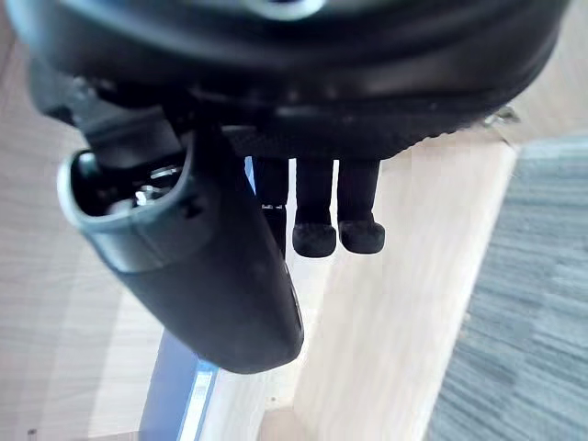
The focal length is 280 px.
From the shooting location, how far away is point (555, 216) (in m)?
0.492

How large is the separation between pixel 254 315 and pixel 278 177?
0.071 meters

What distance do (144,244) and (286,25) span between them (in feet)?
0.142

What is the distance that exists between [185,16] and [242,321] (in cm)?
6.0

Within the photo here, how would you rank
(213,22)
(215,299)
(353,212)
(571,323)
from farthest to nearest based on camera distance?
(571,323), (353,212), (215,299), (213,22)

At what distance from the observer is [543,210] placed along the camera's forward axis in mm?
501

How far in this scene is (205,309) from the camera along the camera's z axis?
0.205 ft

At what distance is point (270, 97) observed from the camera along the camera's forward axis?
0.051 meters

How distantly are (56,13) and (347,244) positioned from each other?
11.6 centimetres

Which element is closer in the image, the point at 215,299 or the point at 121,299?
the point at 215,299

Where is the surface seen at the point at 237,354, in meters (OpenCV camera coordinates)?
(-0.016, 0.034, 0.073)

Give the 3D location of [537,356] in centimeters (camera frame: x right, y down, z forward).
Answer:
(41.6, 23.1, 48.3)

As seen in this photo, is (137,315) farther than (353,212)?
Yes

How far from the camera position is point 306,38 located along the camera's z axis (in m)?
0.042

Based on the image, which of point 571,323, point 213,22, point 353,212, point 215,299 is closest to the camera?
point 213,22

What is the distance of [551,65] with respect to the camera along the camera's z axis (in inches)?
11.96

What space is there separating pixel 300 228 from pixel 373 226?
34 millimetres

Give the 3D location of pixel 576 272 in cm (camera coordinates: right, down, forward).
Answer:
(46.6, 8.1, 46.5)

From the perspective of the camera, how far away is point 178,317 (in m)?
0.063

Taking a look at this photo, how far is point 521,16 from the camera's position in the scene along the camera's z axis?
0.042 m

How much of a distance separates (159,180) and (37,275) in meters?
0.532

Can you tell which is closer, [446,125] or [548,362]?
[446,125]

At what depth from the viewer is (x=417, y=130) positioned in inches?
2.49
